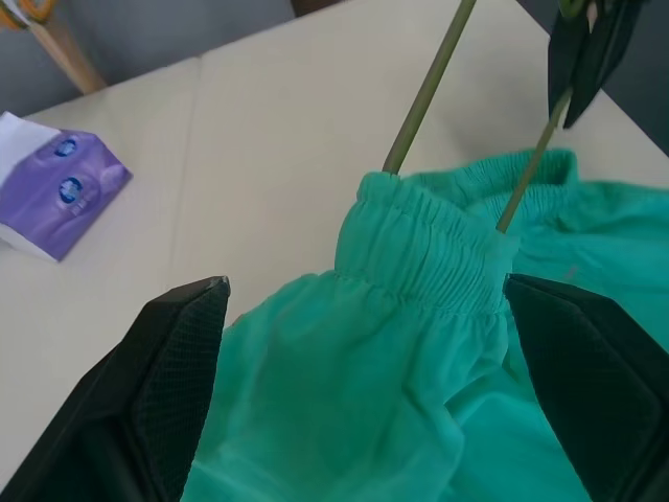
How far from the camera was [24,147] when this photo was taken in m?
0.40

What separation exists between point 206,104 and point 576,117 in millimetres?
413

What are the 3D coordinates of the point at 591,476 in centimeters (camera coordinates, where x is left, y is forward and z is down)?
(-4.5, 7.2, 3.9)

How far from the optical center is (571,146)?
291 millimetres

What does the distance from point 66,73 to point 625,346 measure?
0.75 meters

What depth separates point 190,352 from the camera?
0.252 feet

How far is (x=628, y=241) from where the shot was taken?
0.758 ft

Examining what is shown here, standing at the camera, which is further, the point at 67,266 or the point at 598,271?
the point at 67,266

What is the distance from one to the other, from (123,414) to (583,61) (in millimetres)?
240

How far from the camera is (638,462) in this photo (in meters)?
0.06

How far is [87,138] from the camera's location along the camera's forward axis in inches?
15.64

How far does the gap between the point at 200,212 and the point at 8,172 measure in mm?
188

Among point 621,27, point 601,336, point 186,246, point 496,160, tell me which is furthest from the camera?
point 186,246

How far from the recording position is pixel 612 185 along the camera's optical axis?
0.820 feet

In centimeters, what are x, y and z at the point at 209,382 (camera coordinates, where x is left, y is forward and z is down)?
(2.7, 8.9, 2.8)

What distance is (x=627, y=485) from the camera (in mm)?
63

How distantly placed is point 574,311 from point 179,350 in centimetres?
7.1

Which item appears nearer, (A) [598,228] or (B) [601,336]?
(B) [601,336]

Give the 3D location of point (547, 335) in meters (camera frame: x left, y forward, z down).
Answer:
(-0.044, 0.084, 0.017)

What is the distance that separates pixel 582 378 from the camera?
73 mm

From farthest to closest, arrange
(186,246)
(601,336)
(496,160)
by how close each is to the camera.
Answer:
(186,246)
(496,160)
(601,336)

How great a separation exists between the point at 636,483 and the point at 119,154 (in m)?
0.54

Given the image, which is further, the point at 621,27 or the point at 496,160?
the point at 496,160
